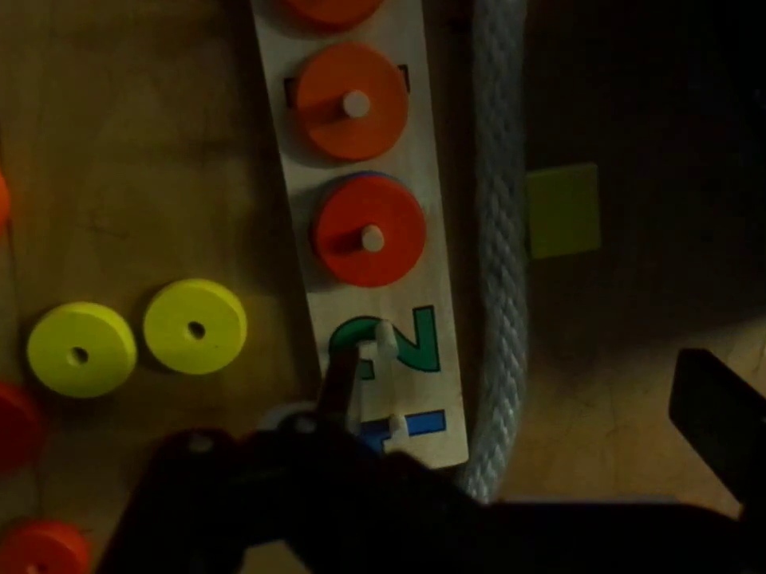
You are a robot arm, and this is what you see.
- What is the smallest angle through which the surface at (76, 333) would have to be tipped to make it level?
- 2 deg
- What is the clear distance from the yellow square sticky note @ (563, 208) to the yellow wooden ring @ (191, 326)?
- 0.11 m
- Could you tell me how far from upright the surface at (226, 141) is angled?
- 90 deg
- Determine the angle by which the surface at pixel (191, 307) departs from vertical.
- 87 deg
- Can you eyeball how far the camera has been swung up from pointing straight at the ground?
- 19 deg
